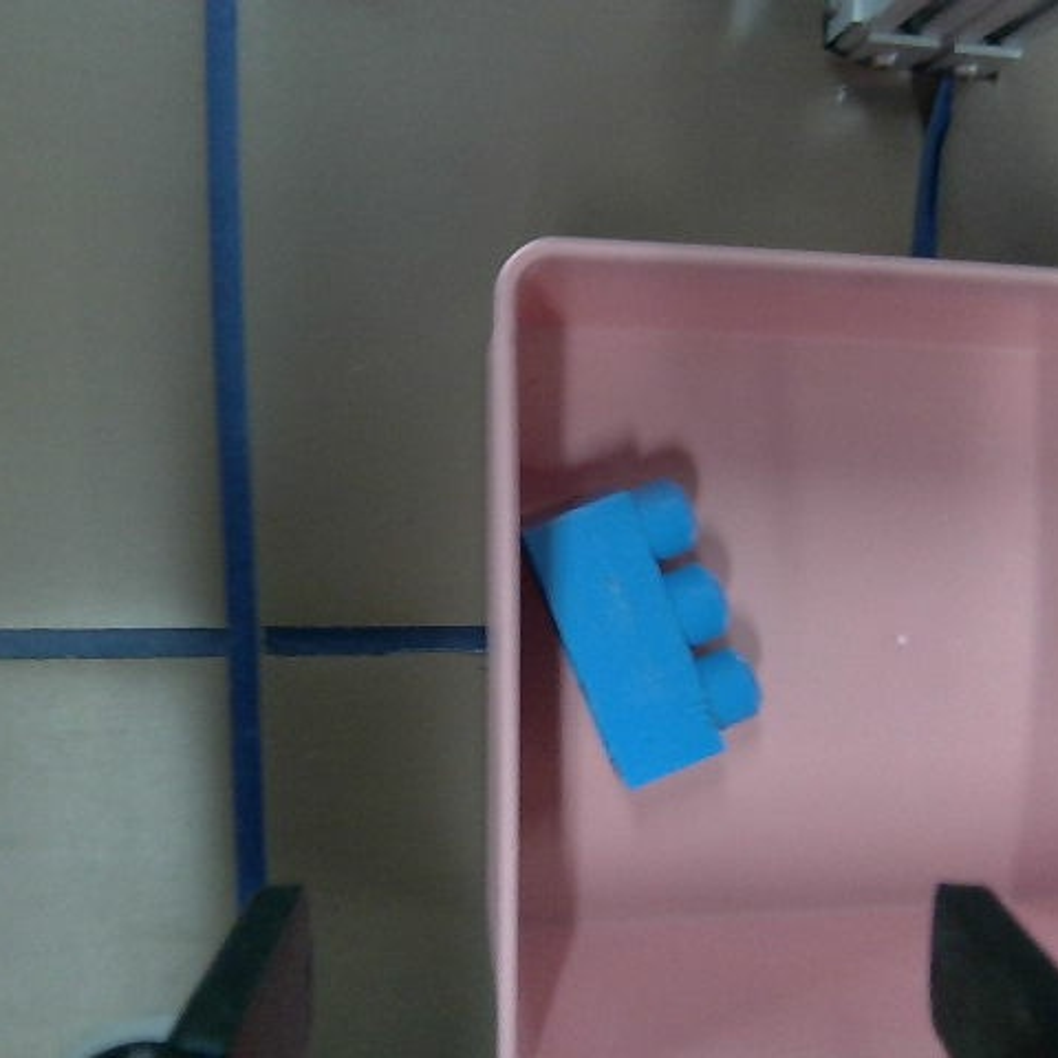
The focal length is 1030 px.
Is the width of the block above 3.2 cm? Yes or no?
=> Yes
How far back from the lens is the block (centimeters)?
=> 33.2 cm
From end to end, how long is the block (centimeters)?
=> 9.3 cm
